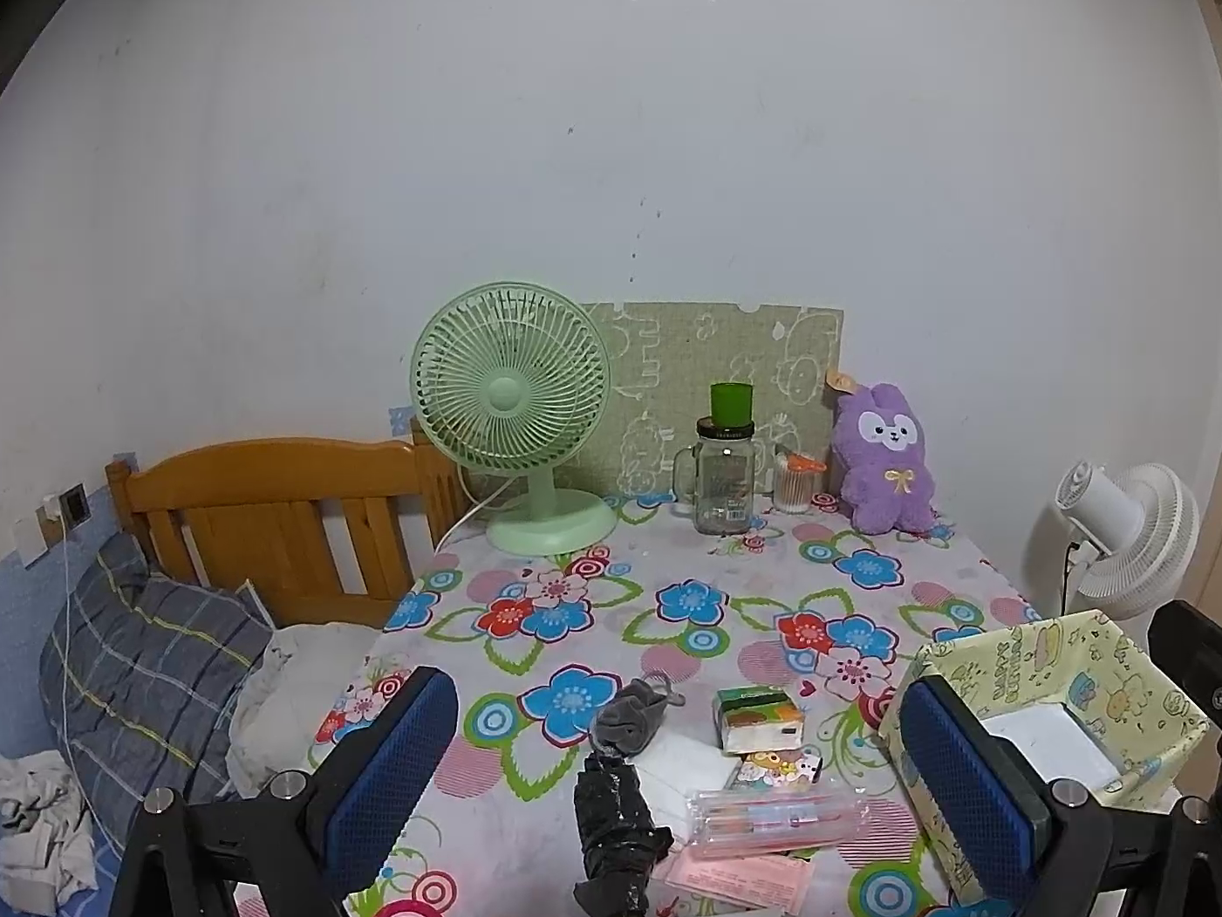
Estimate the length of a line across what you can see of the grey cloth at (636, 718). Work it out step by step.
Actual size ≈ 3.7 cm
Edge pixels: (612, 698), (655, 734)
Size in the image = √((655 - 612)² + (734 - 698)²) = 56 px
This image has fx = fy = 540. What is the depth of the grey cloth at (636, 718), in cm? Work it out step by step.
Distance = focal length · actual size / size in the image = 540 · 3.7 / 56 = 35.7 cm
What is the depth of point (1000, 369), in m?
0.739
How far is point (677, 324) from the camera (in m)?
0.711
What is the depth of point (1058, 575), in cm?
91.4
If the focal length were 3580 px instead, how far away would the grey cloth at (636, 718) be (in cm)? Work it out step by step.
Distance = focal length · actual size / size in the image = 3580 · 3.7 / 56 = 236.5 cm
